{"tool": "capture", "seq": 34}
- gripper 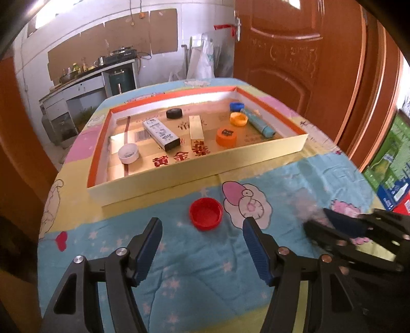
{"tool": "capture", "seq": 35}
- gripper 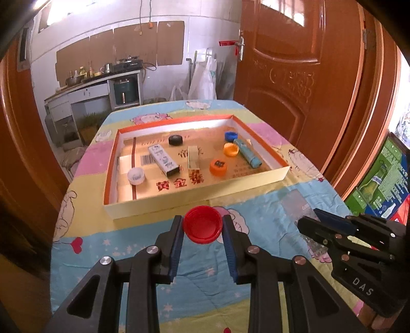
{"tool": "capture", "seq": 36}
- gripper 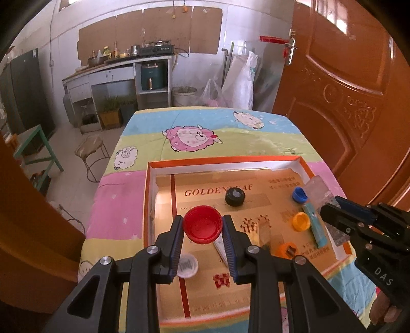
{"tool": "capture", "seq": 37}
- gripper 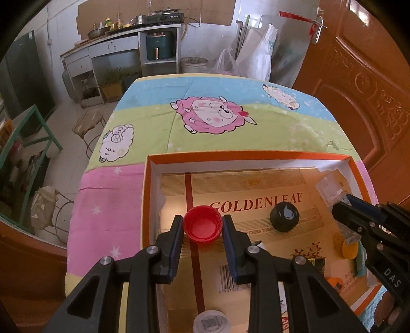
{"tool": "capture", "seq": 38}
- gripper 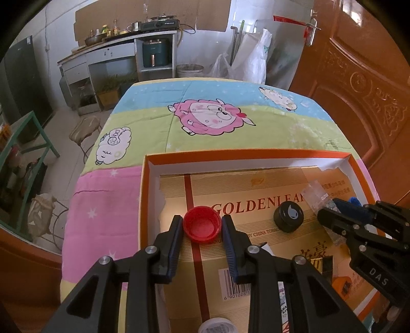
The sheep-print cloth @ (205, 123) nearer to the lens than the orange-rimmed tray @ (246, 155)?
No

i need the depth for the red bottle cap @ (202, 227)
Approximately 12.3 cm

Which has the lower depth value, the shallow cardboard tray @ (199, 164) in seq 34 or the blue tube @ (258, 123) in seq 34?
The shallow cardboard tray

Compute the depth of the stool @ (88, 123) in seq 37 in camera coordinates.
Approximately 75.0 cm

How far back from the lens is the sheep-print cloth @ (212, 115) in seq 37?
Approximately 22.9 cm

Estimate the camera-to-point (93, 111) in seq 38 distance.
Approximately 129.2 cm

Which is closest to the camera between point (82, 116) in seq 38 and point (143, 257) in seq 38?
Point (143, 257) in seq 38

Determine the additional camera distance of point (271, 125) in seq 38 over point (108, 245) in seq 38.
Approximately 11.7 cm

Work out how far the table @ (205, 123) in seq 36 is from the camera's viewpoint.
Approximately 39.4 cm

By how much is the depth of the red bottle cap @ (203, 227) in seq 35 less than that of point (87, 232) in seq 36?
6.4 cm

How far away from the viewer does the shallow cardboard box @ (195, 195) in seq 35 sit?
Approximately 21.1 cm

